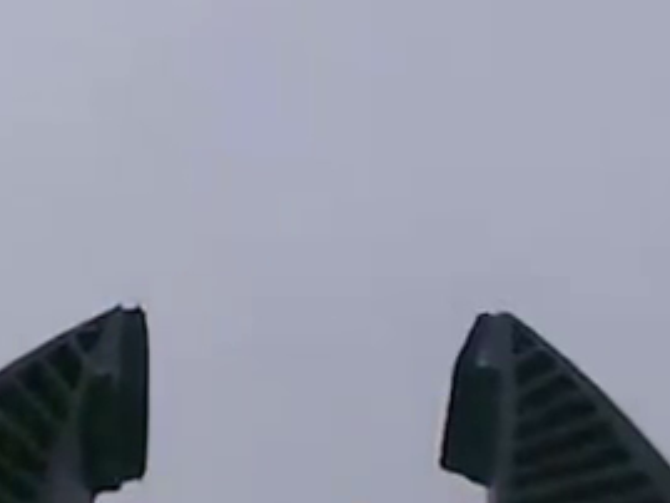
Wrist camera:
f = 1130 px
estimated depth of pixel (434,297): 0.397 m
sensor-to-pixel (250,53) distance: 0.375 m
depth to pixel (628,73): 0.389 m
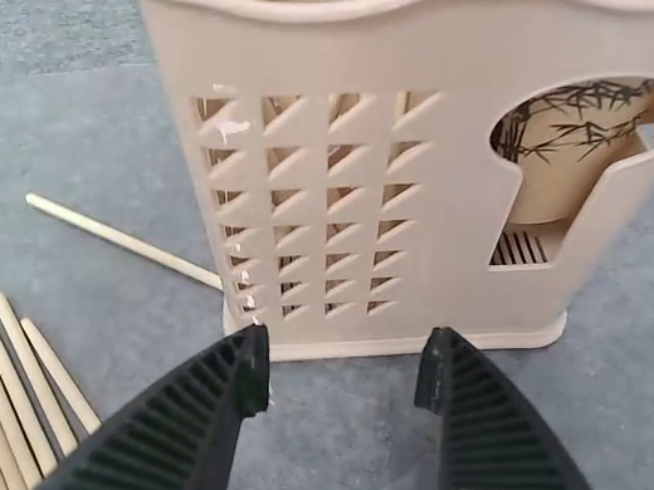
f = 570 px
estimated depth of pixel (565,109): 0.155 m
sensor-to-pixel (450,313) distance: 0.227 m
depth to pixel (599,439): 0.212 m
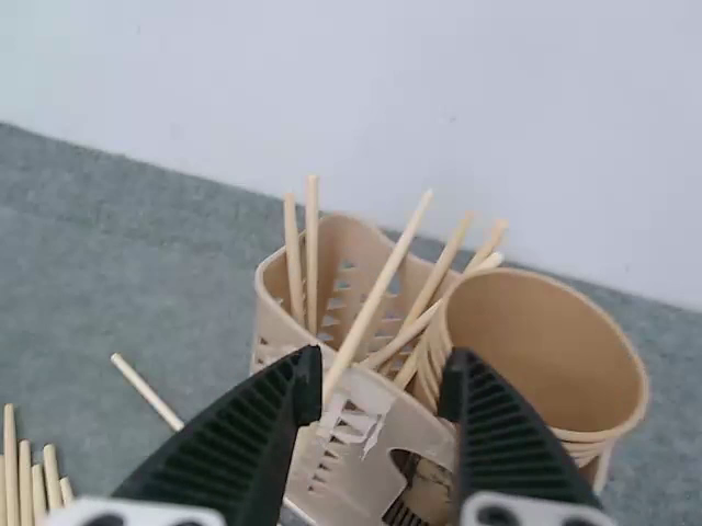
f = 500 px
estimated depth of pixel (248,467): 0.088 m
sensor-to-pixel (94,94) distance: 0.462 m
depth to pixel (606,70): 0.380 m
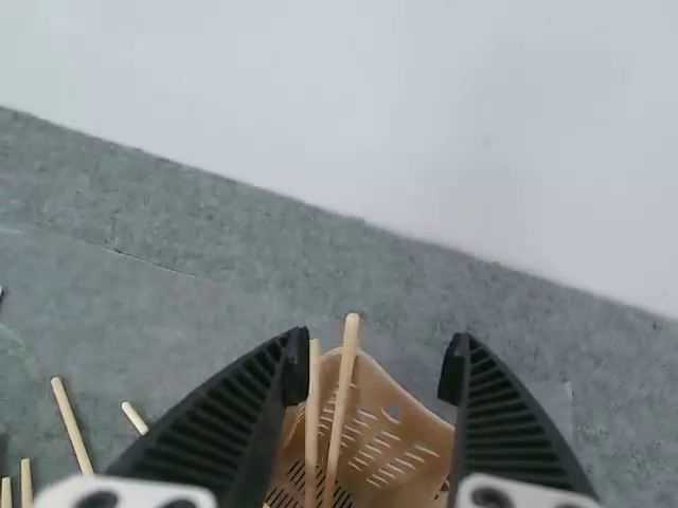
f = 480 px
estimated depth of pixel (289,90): 0.378 m
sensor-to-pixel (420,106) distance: 0.359 m
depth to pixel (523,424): 0.091 m
